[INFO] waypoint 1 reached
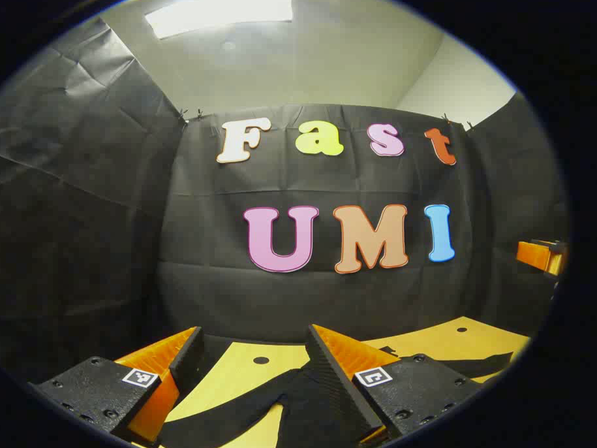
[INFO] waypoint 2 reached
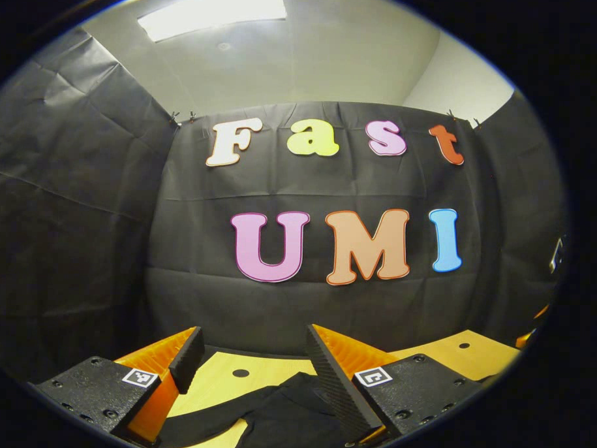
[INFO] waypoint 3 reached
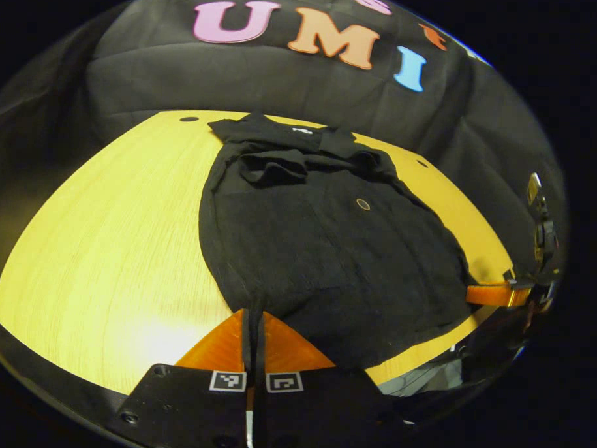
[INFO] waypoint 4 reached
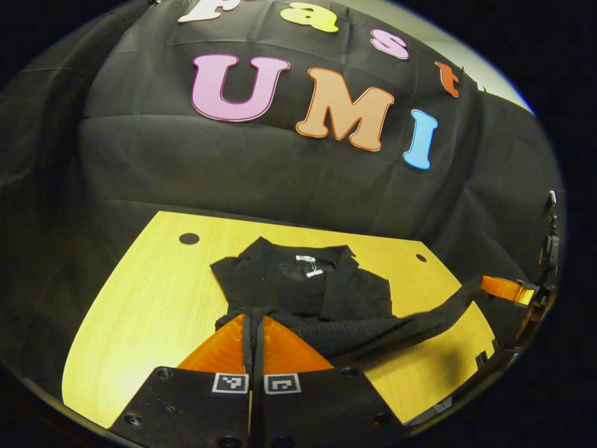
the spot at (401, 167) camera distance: 76 centimetres
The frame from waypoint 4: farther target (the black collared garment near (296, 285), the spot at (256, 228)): the spot at (256, 228)
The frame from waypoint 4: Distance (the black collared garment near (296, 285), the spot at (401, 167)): 70 centimetres
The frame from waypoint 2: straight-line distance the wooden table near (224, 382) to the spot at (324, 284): 52 centimetres
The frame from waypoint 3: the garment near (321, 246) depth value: 20 centimetres
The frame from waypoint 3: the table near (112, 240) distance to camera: 13 centimetres
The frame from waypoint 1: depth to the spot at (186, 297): 80 centimetres
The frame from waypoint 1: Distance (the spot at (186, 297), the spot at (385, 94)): 274 centimetres
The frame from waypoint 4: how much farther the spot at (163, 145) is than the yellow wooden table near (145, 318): 31 centimetres
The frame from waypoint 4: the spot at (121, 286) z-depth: 27 centimetres
